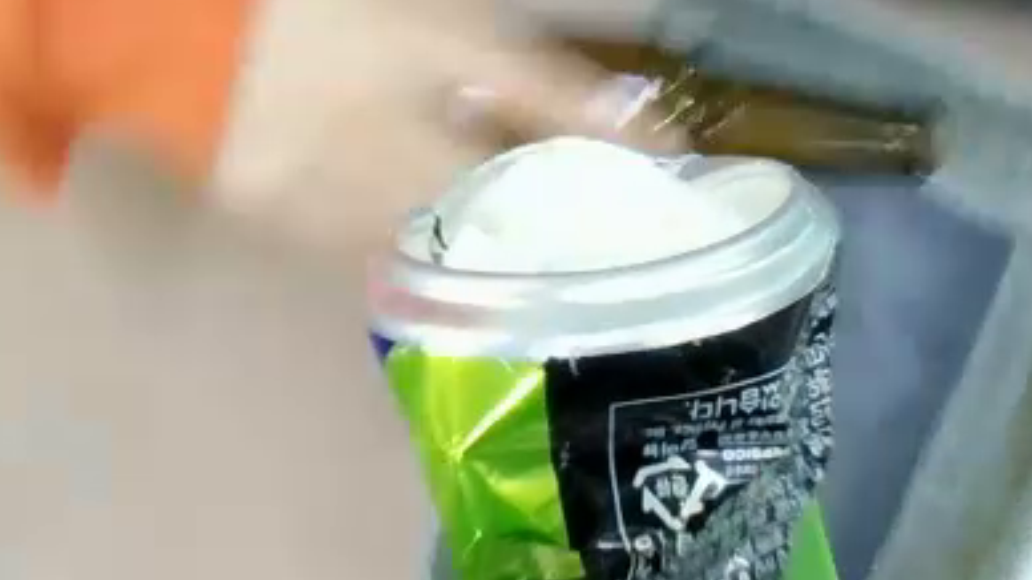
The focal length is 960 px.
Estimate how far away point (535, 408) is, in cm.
10.4
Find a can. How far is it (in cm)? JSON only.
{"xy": [618, 424], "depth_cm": 10.4}
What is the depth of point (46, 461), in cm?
44.0
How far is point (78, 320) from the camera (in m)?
0.432
